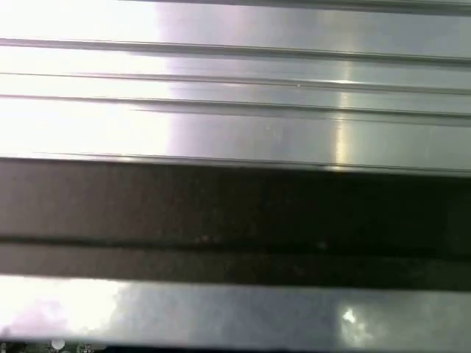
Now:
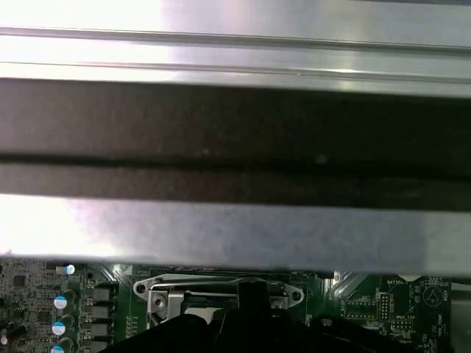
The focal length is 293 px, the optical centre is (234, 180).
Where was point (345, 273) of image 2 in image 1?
hidden
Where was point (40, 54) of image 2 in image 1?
[39, 65]
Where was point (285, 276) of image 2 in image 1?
hidden
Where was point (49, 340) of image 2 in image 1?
out of view
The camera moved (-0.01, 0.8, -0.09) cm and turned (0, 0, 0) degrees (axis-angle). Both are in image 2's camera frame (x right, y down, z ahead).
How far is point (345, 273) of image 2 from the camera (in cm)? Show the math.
In image 1: hidden, so can't triangulate
Estimated depth ~ 17.9 cm
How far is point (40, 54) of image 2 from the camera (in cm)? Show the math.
In image 1: (39, 65)
Lens distortion: small
With the camera's turn undone = (39, 65) rotated by (0, 0, 0) degrees = (39, 65)
Disparity in y = 65 - 54 = 11 px
Pixels from centre = 65 - 180 = -115 px
Depth = (focal length * move down - pixels from centre * move ahead) / disparity = (293 * 0.8 - (-115) * (-0.09)) / 11 = (234.4 - 10.35) / 11 = 224.05 / 11 = 20.4 cm
